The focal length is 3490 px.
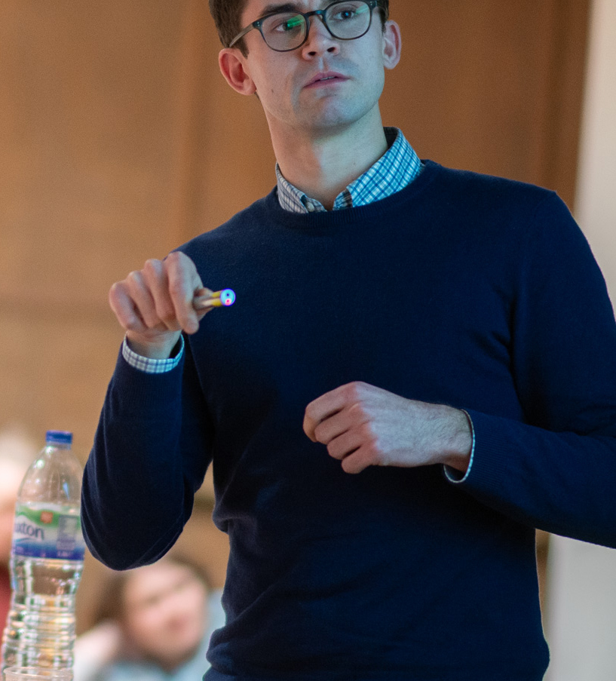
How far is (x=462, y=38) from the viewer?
1094cm

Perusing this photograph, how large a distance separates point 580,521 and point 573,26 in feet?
25.2

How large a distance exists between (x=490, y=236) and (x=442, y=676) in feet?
1.55

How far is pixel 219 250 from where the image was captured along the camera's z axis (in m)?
3.74

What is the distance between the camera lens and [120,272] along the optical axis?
11.4 m

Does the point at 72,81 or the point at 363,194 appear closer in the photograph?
the point at 363,194

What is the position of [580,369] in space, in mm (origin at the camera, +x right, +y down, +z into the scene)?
(265, 29, 3406)

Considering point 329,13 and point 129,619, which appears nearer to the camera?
point 329,13

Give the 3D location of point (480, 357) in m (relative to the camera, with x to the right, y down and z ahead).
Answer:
(0.17, 0.02, 3.42)

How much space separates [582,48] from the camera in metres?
10.8

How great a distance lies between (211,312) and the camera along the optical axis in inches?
144

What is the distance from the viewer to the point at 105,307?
11345 millimetres

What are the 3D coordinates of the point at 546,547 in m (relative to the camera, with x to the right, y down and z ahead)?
(0.68, 0.59, 10.02)

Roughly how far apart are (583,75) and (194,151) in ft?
4.35

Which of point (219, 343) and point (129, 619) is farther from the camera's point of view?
point (129, 619)

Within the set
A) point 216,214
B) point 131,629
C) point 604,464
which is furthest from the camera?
point 216,214

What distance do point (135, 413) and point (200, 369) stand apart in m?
0.12

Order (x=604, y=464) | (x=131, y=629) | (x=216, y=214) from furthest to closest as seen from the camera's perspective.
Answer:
(x=216, y=214) > (x=131, y=629) > (x=604, y=464)

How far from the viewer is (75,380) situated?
11.4 meters

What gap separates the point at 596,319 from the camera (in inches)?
135

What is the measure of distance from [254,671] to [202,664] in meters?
5.22

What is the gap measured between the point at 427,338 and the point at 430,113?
7.56 m

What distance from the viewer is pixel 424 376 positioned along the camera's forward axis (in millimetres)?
3408
